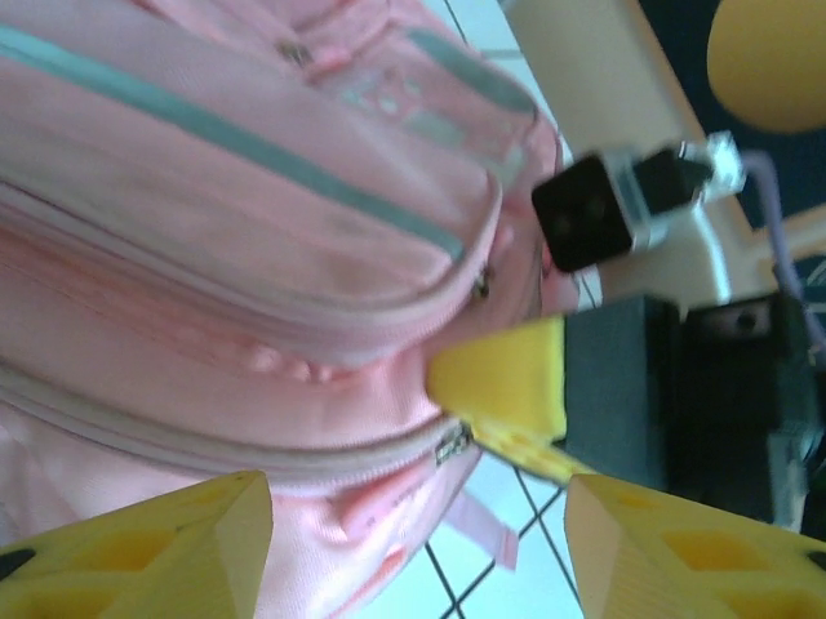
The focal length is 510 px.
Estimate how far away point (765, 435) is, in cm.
13.4
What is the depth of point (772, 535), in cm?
6.8
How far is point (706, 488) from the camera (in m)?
0.141
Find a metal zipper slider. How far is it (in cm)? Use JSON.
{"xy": [457, 441], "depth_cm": 15.5}
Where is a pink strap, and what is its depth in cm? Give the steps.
Position in the image: (469, 516)
Edge pixels: (476, 544), (496, 518)
Apparent size = √((496 − 476)² + (544 − 518)²) = 33 px
Physical size ≈ 2.4 cm
Distance from the camera = focal length × physical size / apparent size = 510 × 2.4 / 33 = 37.1 cm
